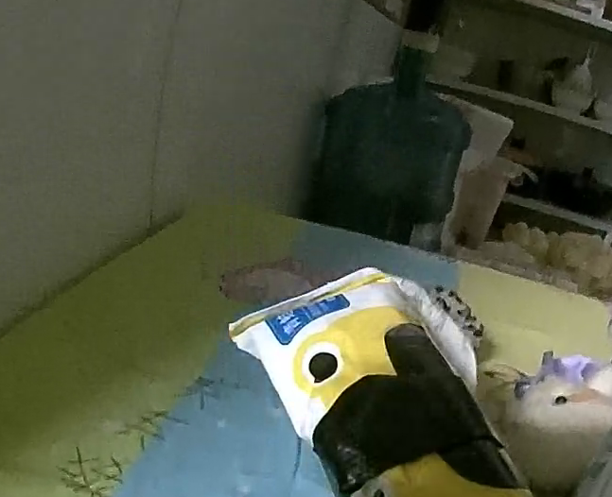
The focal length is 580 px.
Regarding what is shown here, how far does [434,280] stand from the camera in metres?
0.42

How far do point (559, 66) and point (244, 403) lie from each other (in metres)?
2.09

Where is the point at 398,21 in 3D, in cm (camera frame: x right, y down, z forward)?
(23.3, -69.0, 164.3)

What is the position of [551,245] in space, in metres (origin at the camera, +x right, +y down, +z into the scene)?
(0.587, -0.021, 1.319)

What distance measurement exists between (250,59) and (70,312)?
37.3cm

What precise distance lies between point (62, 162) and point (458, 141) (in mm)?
797

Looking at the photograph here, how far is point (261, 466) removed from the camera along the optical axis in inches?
8.50

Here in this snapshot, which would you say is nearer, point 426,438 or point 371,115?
point 426,438

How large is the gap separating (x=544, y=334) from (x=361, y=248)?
6.57 inches

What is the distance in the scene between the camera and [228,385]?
0.873 ft

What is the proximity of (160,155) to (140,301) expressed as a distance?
0.16 meters

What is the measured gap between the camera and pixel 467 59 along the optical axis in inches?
74.26

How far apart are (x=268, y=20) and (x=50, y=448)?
52.2 centimetres

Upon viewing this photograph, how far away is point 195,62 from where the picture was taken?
0.48 metres

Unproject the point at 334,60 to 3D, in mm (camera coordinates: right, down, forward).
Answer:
(33, -329, 984)

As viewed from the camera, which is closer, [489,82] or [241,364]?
[241,364]

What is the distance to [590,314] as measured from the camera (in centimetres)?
41.6

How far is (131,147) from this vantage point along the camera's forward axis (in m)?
0.41

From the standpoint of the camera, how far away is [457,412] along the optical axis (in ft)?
0.38

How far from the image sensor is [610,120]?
1786 millimetres

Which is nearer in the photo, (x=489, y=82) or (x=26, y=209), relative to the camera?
(x=26, y=209)

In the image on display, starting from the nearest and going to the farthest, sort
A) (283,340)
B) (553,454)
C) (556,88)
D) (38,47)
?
(283,340) < (553,454) < (38,47) < (556,88)

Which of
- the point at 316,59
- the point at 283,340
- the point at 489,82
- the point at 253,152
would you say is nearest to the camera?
the point at 283,340
